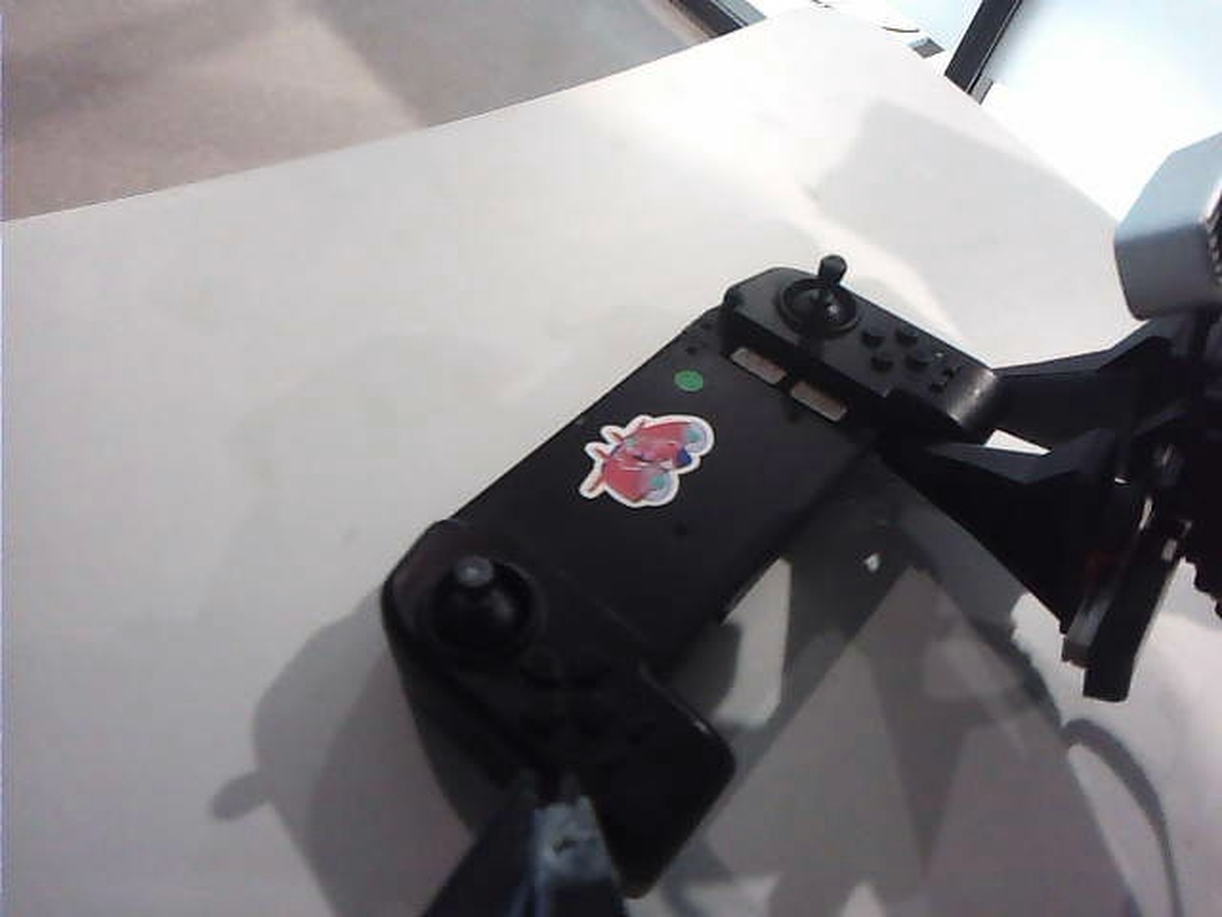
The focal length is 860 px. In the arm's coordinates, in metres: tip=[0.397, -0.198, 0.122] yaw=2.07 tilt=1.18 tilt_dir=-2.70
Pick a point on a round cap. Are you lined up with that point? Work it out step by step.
Round cap: at (480, 595)
Where the gripper would land if it went straight down: below the picture
Error right in the picture ~ -0.016 m
Error up in the picture ~ 0.083 m
Picture right, in the arm's axes = (cos(yaw), sin(yaw)) = (cos(2.07), sin(2.07)) = (-0.479, 0.878)
Picture up, in the arm's axes = (-sin(yaw), cos(yaw)) = (-0.878, -0.479)
Move = error right * picture right + error up * picture up = -0.016 * (-0.479, 0.878) + 0.083 * (-0.878, -0.479) = (-0.065, -0.054) m
New position = tip + move = (0.397, -0.198) + (-0.065, -0.054) = (0.332, -0.252) m
Distance to move = sqrt((-0.065)**2 + (-0.054)**2) = 0.085 m
Lined up (within 0.02 m)? 0.085 >= 0.02, so no
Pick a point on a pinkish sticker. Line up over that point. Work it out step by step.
Pinkish sticker: at (650, 457)
Where the gripper would land if it went straight down: below the picture
Error right in the picture ~ 0.031 m
Error up in the picture ~ 0.147 m
Picture right, in the arm's axes = (cos(yaw), sin(yaw)) = (cos(2.07), sin(2.07)) = (-0.479, 0.878)
Picture up, in the arm's axes = (-sin(yaw), cos(yaw)) = (-0.878, -0.479)
Move = error right * picture right + error up * picture up = 0.031 * (-0.479, 0.878) + 0.147 * (-0.878, -0.479) = (-0.144, -0.043) m
New position = tip + move = (0.397, -0.198) + (-0.144, -0.043) = (0.253, -0.241) m
Distance to move = sqrt((-0.144)**2 + (-0.043)**2) = 0.150 m
Lined up before the move (within 0.02 m)? 0.150 >= 0.02, so no
